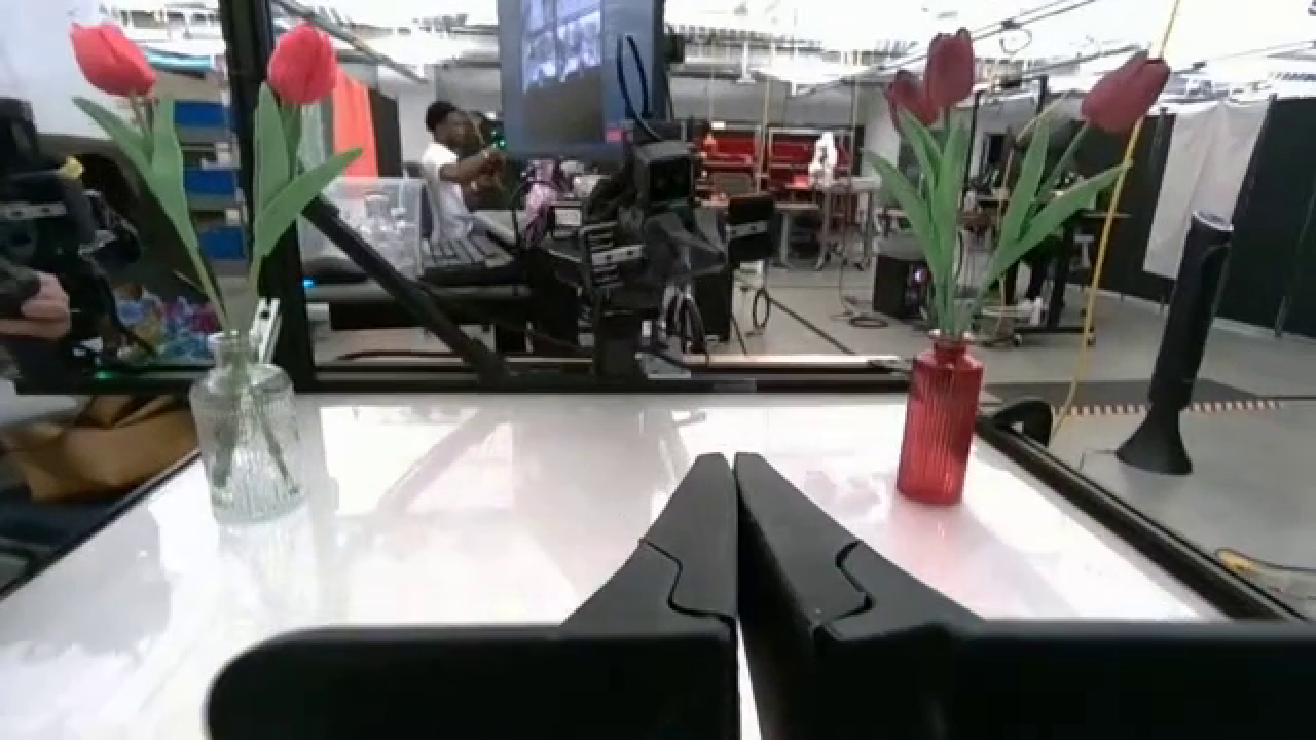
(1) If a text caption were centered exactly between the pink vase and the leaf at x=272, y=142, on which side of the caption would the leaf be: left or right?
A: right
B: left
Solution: B
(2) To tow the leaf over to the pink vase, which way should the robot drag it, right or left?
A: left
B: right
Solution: B
